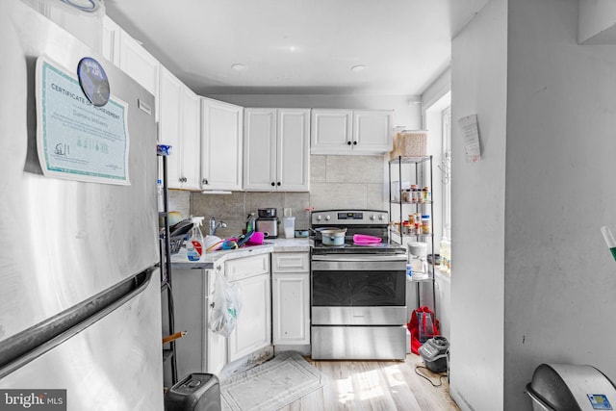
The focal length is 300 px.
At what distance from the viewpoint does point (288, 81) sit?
2.78 meters

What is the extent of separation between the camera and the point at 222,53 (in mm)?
2252

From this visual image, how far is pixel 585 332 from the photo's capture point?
4.71 ft

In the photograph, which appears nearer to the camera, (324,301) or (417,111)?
(324,301)

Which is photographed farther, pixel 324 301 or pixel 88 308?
pixel 324 301

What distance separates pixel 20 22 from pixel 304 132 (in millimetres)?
2532

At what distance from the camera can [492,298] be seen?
61.2 inches

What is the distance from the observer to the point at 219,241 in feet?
7.53

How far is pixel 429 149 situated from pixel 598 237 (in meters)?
1.69

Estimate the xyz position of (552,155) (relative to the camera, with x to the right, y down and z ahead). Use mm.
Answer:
(1171, -239, 1430)

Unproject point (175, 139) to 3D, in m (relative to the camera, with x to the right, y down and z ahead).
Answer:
(-0.99, -0.50, 2.24)

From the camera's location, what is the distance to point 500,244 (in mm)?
1479

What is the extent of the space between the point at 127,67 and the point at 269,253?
158 cm

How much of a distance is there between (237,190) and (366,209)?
1319mm

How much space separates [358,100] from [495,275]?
221 cm

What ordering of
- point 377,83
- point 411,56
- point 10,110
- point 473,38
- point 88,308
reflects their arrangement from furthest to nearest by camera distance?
point 377,83 > point 411,56 > point 473,38 > point 88,308 > point 10,110

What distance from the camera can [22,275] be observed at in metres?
0.42

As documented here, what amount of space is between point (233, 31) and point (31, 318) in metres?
2.00

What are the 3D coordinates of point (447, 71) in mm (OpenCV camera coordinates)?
(1173, -1128, 2521)

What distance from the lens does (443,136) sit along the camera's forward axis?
116 inches

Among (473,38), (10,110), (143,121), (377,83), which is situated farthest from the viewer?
(377,83)

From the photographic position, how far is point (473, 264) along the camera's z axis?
174cm

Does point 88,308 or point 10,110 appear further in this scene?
point 88,308
